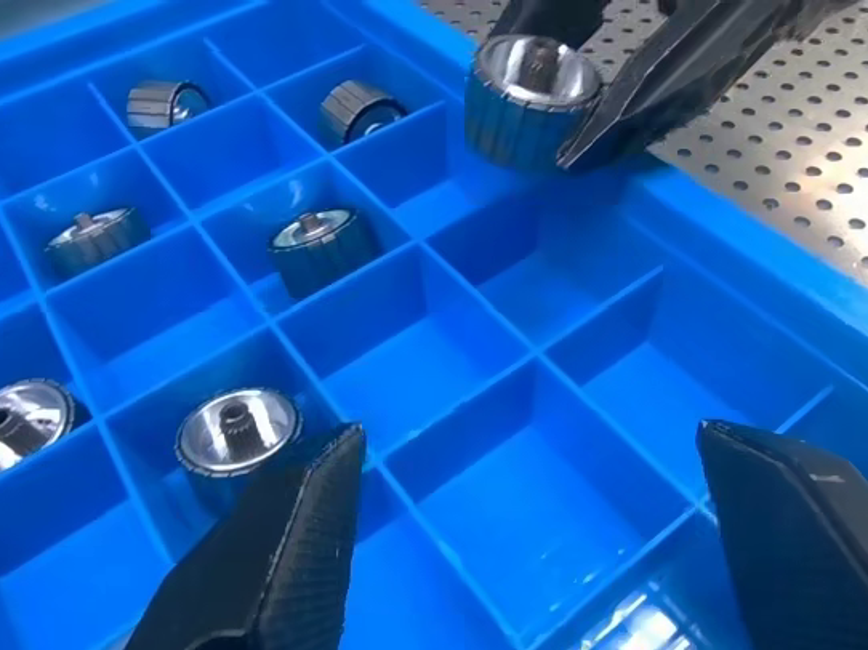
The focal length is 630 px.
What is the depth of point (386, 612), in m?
0.158
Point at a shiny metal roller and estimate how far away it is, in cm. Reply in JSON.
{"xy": [534, 88], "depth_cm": 17.0}
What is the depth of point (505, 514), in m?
0.172
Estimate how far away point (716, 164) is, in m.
0.268
